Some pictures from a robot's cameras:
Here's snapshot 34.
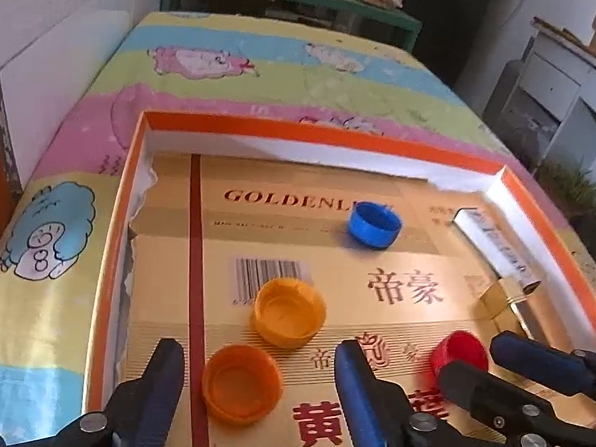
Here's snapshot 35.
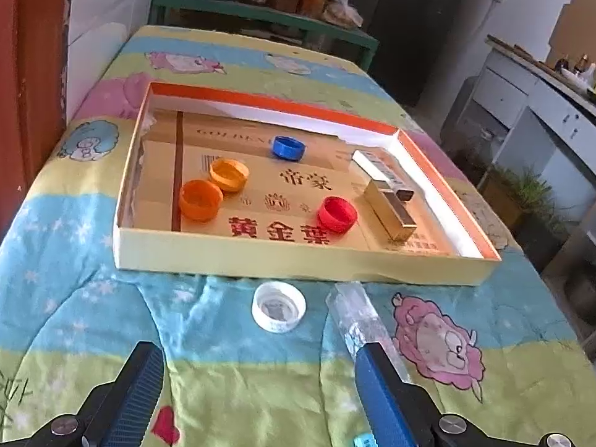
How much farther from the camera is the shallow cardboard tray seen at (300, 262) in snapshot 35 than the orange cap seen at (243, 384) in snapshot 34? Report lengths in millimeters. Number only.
96
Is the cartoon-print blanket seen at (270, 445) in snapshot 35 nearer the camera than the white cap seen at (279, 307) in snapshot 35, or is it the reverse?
cartoon-print blanket
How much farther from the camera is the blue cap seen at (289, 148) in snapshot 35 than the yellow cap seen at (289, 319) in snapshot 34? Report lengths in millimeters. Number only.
177
